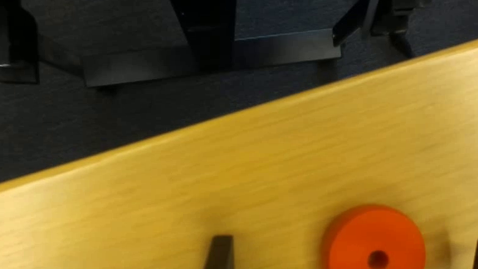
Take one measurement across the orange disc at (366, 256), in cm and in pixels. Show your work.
Real size ≈ 3.6 cm
Opposite edges: (325, 266), (423, 244)
Size in the image = √((423 - 325)² + (266 - 244)²) = 100 px
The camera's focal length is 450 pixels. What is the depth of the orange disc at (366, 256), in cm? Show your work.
Depth = focal length × real size / size in the image = 450 × 3.6 / 100 = 16.2 cm
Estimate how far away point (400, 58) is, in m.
1.167
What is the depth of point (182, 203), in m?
0.160
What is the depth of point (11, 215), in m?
0.155
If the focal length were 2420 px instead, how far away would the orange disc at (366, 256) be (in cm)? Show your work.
Depth = focal length × real size / size in the image = 2420 × 3.6 / 100 = 87.1 cm
